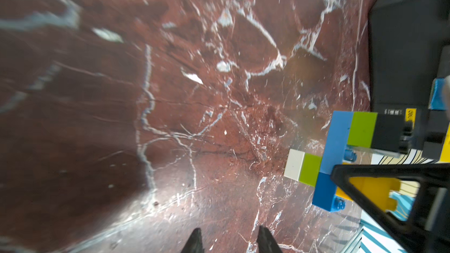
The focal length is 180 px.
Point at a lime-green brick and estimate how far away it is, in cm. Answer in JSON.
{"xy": [364, 119], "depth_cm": 17.5}
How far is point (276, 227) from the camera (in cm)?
22.5
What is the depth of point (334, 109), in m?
0.296
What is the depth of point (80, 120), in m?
0.086
